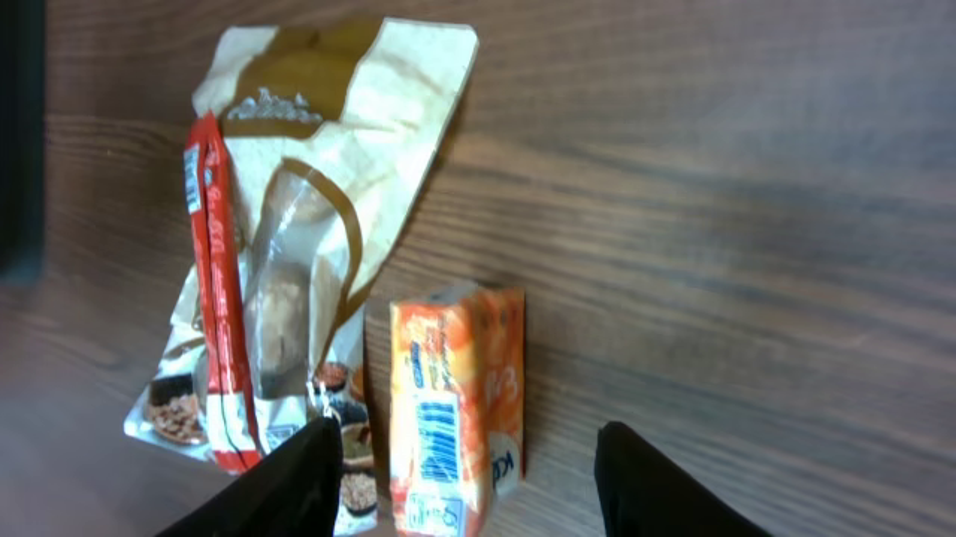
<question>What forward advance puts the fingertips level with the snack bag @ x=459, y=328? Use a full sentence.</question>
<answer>To be level with the snack bag @ x=459, y=328, the gripper must still advance 1.8 inches.</answer>
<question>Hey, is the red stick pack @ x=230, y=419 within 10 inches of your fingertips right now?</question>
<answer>yes</answer>
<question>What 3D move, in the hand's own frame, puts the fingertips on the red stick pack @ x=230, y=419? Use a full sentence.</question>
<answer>Measured from the fingertips in the tool frame, the red stick pack @ x=230, y=419 lies 4.0 inches to the left, 2.8 inches down and 3.3 inches forward.</answer>
